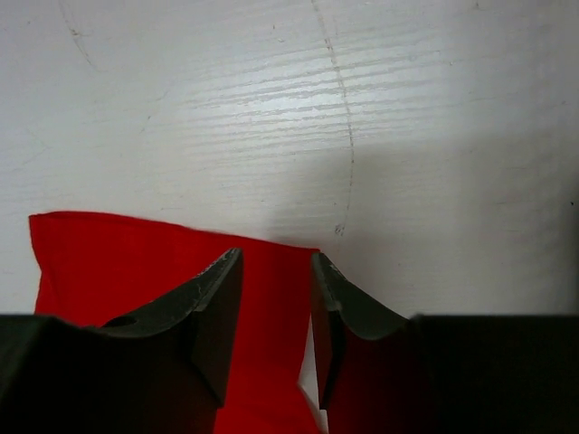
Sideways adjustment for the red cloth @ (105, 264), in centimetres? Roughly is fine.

left: 10 cm

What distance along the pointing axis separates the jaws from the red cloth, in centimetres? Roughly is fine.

3 cm

